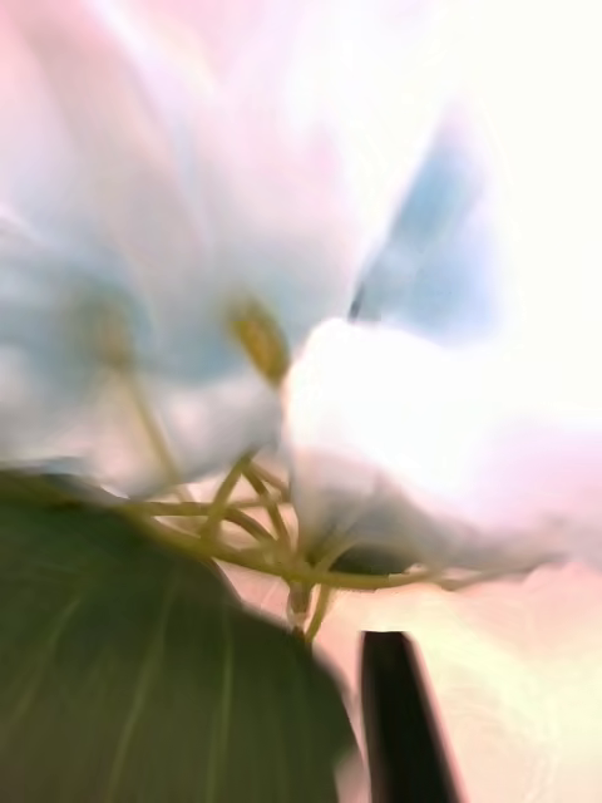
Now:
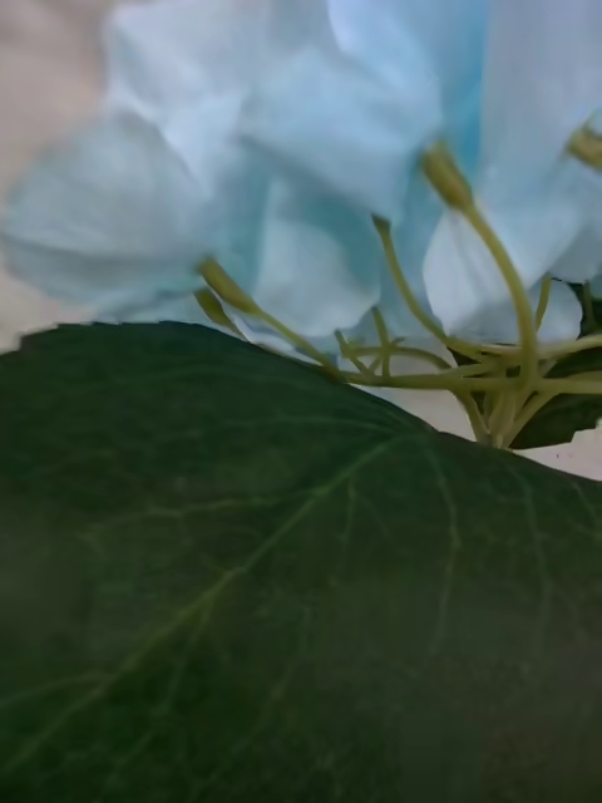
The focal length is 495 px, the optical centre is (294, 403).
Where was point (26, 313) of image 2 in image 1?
out of view
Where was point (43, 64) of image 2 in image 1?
out of view
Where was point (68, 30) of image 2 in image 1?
out of view
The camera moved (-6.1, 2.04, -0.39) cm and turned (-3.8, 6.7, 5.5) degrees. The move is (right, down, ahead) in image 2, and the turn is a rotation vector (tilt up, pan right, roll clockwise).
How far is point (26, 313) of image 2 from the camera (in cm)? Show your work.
In image 1: out of view, so can't triangulate
Estimated depth: about 16.4 cm
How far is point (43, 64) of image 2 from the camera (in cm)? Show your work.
In image 1: out of view, so can't triangulate
Estimated depth: about 15.1 cm
